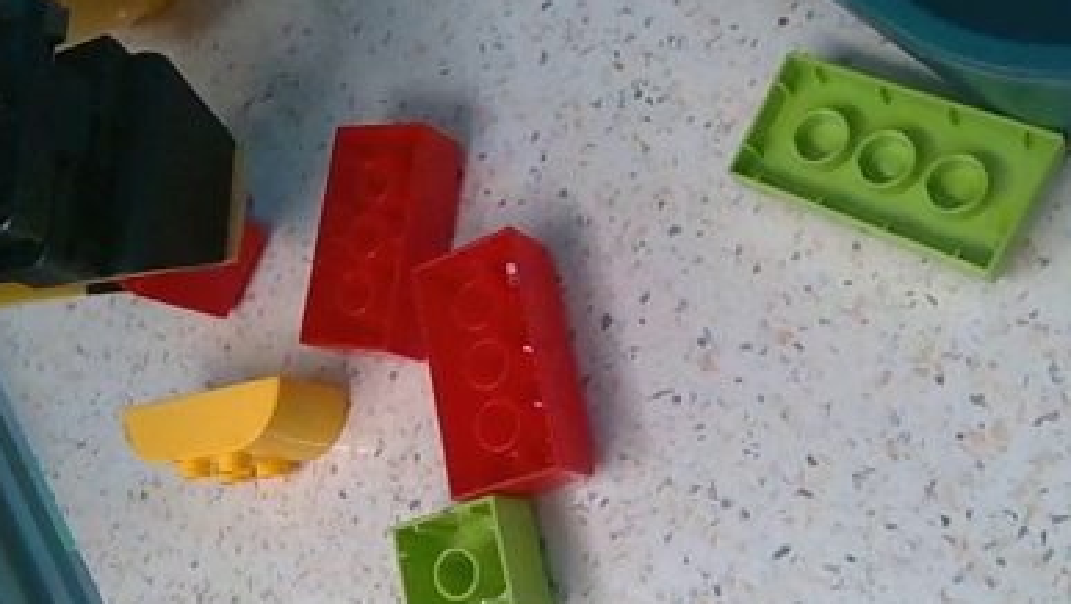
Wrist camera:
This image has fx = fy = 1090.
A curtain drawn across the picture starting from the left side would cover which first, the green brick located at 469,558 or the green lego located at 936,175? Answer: The green brick
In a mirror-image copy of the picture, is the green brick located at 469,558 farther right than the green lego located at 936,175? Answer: Yes
